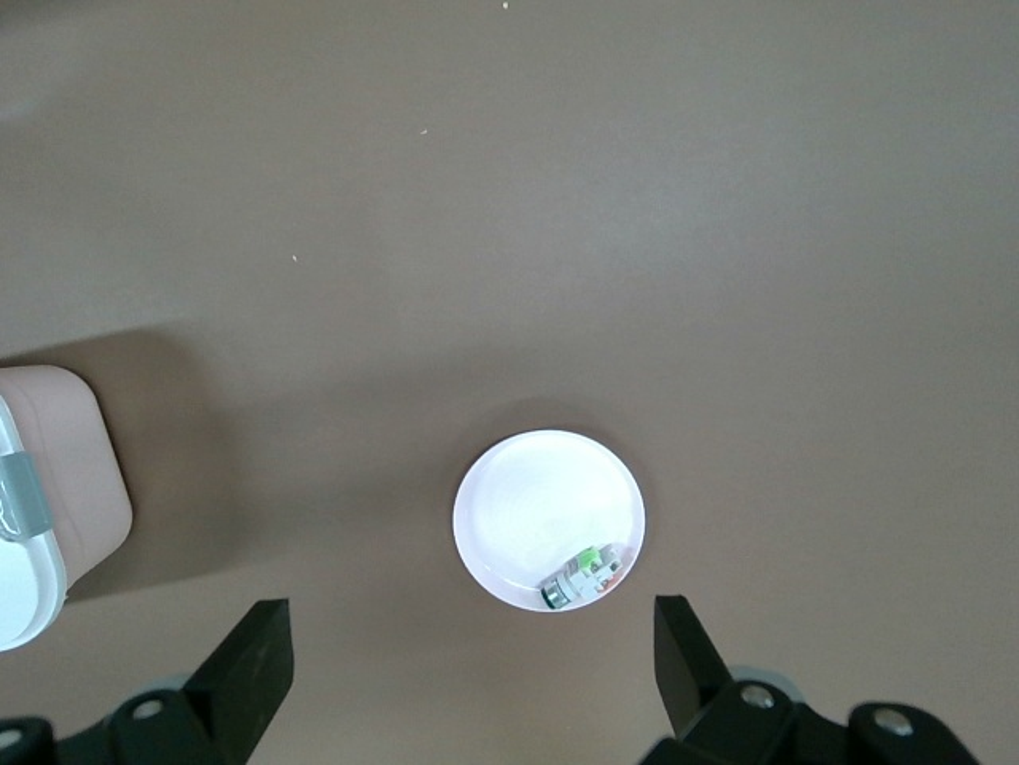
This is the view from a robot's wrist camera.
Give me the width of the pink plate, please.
about 18.0 centimeters
